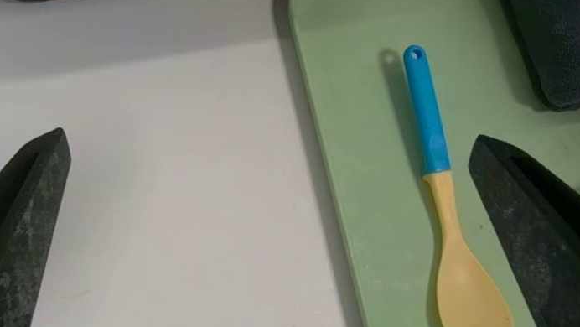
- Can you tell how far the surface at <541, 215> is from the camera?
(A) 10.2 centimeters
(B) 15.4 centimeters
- (A) 10.2 centimeters
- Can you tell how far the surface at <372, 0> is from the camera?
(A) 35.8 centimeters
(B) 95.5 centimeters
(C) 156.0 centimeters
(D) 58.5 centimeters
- (A) 35.8 centimeters
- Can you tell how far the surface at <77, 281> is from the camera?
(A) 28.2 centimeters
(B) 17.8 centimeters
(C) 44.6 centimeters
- (A) 28.2 centimeters
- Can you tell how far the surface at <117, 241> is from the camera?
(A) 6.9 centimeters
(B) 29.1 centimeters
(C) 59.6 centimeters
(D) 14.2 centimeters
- (B) 29.1 centimeters
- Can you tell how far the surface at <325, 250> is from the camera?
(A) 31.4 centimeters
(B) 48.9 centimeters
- (A) 31.4 centimeters
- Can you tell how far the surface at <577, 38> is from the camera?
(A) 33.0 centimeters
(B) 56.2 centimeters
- (A) 33.0 centimeters
